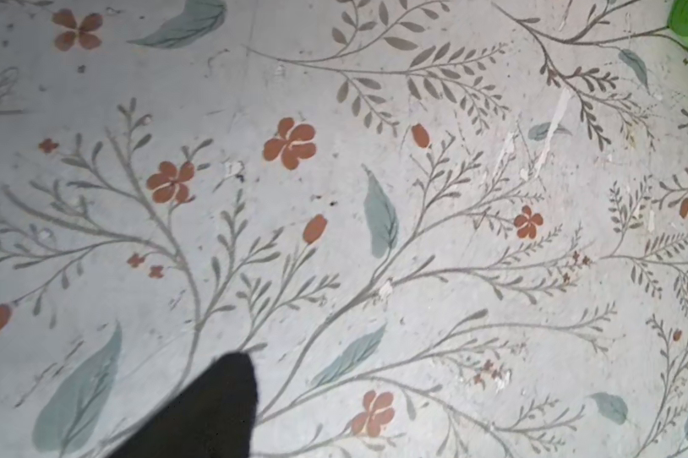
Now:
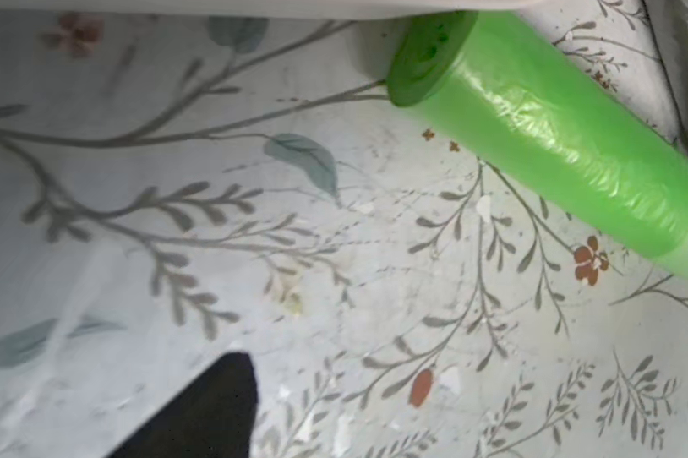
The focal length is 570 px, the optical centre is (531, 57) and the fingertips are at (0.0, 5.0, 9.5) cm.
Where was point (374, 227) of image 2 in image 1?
[663, 109]
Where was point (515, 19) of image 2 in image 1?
out of view
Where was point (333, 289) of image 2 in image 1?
[646, 139]
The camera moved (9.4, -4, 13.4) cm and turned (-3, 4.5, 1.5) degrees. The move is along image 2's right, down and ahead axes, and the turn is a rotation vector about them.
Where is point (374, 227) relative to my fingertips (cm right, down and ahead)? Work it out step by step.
Match in image 1: (663, 109)
Lens distortion: small
With the camera's turn undone = (663, 109) rotated by (3, -4.5, -1.5) degrees = (617, 76)
Disparity in x = 617 - 374 = 243 px
Pixels from centre = 617 - 531 = 86 px
Depth = (focal length × move right - pixels from centre × move ahead) / disparity = (570 × 9.4 - 86 × 13.4) / 243 = (5358 - 1152.4) / 243 = 4205.6 / 243 = 17.3 cm
Right of the camera ≈ -4.8 cm
Down from the camera ≈ 4.8 cm
From the fingertips = (right, down, depth) - fingertips = (-4.8, 4.8, 17.3) - (0.0, 5.0, 9.5) = (-4.8, -0.2, 7.8) cm
Between the fingers? no
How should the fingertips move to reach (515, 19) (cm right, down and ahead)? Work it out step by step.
Match in image 1: out of view, so can't triangulate
Estimated depth ≈ 16.9 cm
Right of the camera = (x - centre x) × depth / focal length = (515 - 531) × 16.9 / 570 = -0.5 cm
Down from the camera = (y - centre y) × depth / focal length = (19 - 57) × 16.9 / 570 = -1.1 cm
From the fingertips = (right, down, depth) - fingertips = (-0.5, -1.1, 16.9) - (0.0, 5.0, 9.5) = (-0.5, -6.1, 7.4) cm
Between the fingers? no
